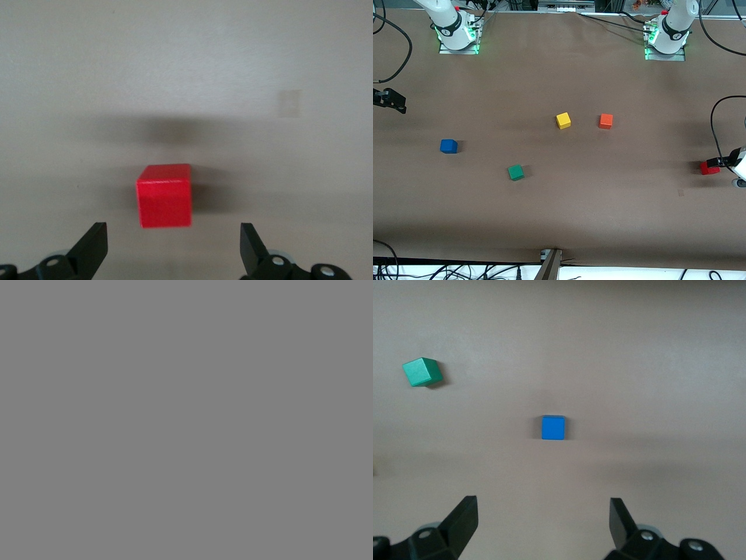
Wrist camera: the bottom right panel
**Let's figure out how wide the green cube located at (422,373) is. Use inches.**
2.7 inches

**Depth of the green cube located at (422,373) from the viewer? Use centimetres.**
47.6 centimetres

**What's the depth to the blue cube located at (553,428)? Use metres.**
0.496 metres

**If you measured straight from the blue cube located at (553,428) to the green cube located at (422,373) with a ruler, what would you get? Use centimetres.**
30.1 centimetres

